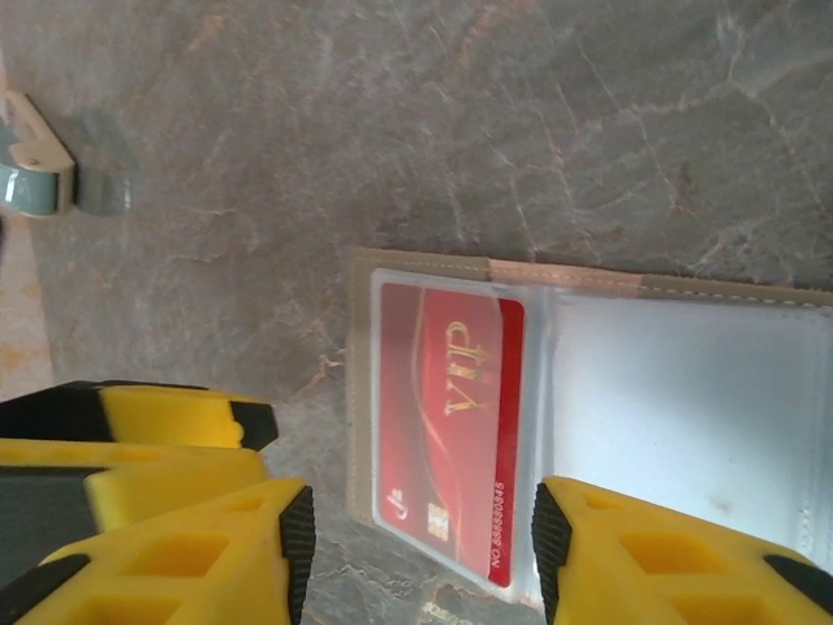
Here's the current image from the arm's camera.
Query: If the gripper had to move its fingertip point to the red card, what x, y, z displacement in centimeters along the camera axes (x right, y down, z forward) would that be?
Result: (0.8, -2.4, 5.7)
